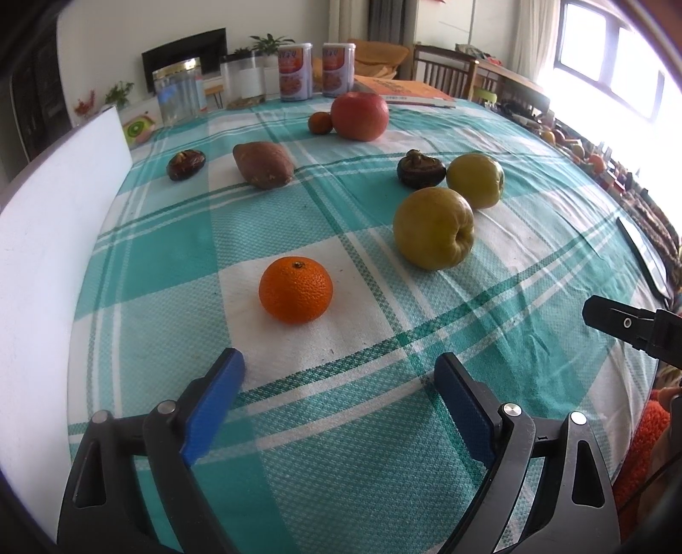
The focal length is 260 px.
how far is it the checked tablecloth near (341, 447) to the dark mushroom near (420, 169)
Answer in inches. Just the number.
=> 8.1
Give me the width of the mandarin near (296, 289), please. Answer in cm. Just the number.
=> 3.4
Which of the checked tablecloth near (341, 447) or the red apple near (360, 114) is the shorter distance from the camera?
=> checked tablecloth
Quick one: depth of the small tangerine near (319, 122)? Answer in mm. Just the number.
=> 274
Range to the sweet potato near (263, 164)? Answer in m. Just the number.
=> 0.180
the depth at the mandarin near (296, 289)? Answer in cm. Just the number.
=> 11.3
